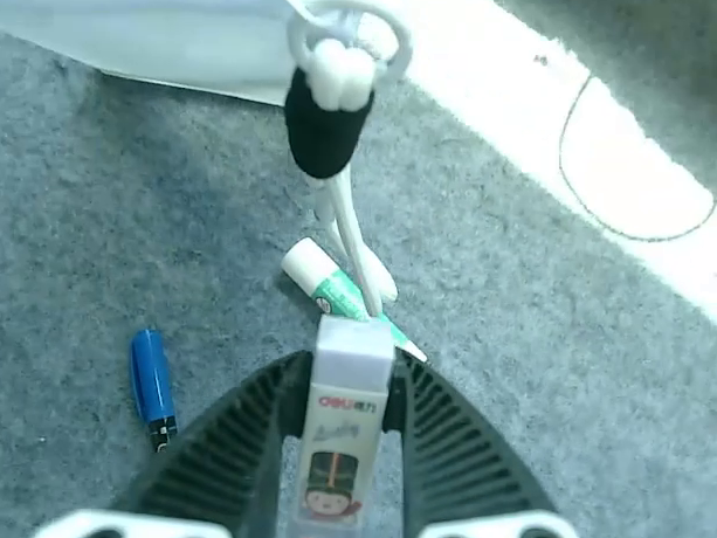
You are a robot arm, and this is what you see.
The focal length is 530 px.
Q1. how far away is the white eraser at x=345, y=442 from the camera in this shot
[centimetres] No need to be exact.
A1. 11 centimetres

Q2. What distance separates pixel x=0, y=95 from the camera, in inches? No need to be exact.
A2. 11 inches

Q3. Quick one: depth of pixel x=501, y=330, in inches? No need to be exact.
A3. 10 inches

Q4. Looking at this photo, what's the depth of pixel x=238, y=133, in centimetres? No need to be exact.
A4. 28 centimetres

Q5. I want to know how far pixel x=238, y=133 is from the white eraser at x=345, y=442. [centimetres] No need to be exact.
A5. 21 centimetres

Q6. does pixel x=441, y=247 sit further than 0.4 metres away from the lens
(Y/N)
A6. N

